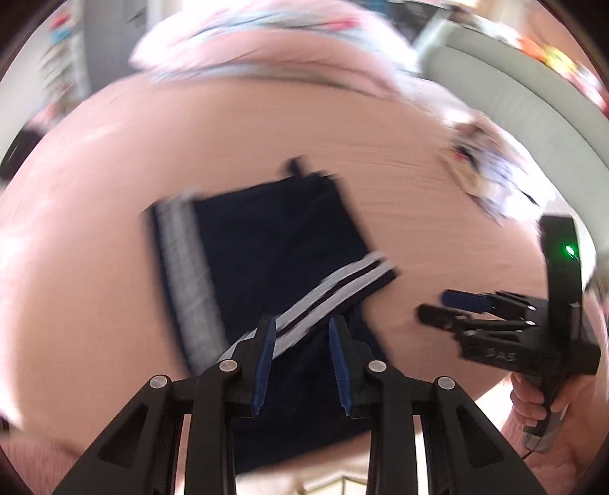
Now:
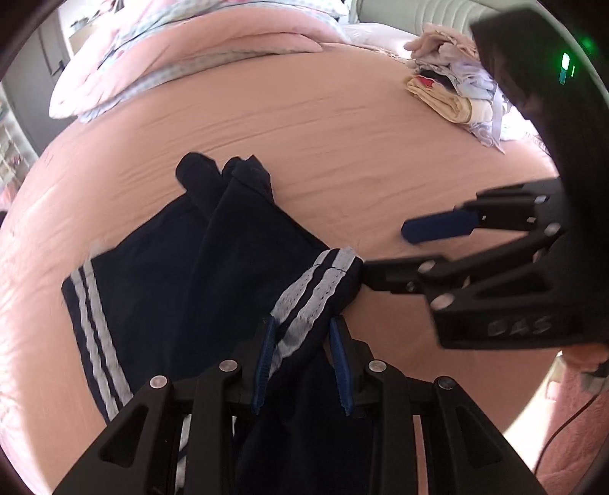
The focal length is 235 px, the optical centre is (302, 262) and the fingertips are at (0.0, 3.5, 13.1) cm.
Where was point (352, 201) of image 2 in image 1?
[388, 226]
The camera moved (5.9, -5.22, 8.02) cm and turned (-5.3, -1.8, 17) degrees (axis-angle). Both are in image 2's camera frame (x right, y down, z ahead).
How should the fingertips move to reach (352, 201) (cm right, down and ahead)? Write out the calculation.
Same point in image 1: (388, 226)
Lens distortion: too large to triangulate
Depth by eye ≈ 22.6 cm
Right of the camera ≈ 5.0 cm
Down from the camera ≈ -6.1 cm
Offset = (right, down, depth) − fingertips = (5.0, -6.1, 22.6) − (0.0, 3.5, 13.1) = (5.0, -9.6, 9.5) cm
Would the fingertips close on that exact spot? no
